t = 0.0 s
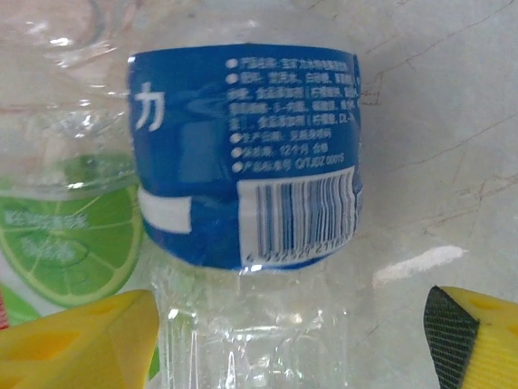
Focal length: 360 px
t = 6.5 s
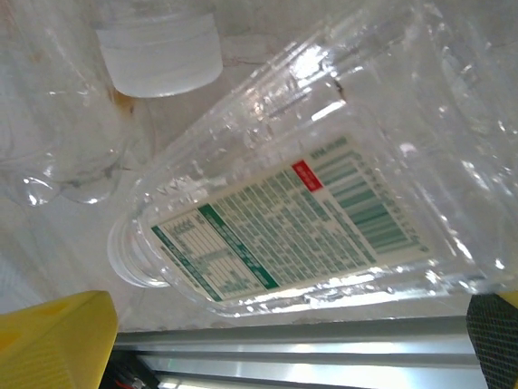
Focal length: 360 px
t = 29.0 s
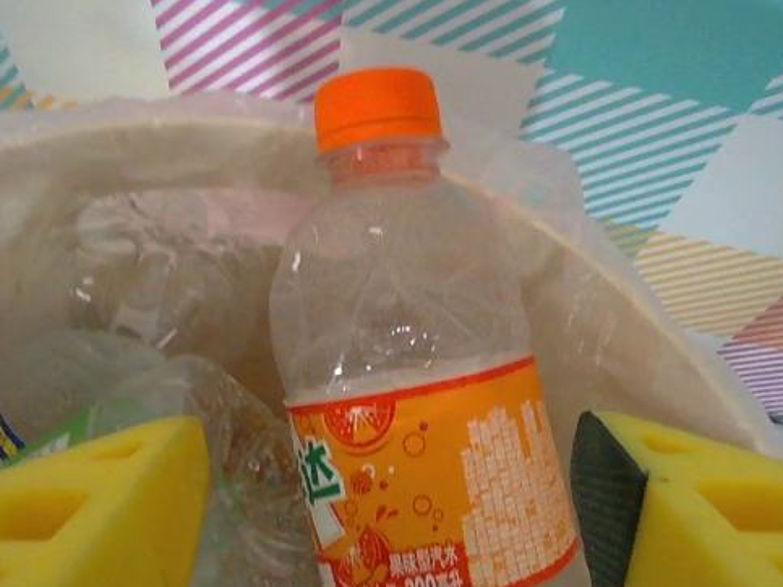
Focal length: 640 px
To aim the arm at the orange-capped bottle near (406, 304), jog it 0.3 cm right and 0.0 cm up.
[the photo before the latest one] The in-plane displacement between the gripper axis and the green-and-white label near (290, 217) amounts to 0.1 cm left and 3.4 cm up.
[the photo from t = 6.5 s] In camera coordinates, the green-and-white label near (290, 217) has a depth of 6.9 cm.
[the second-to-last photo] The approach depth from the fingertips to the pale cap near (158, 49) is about 2.5 cm.
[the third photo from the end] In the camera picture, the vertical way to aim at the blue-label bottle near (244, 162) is up.
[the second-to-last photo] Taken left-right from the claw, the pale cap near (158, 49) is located 3.3 cm left.
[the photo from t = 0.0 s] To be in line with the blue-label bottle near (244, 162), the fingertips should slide 1.0 cm left.
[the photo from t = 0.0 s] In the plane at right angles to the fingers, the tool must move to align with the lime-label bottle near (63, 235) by 6.6 cm left and 1.1 cm up.
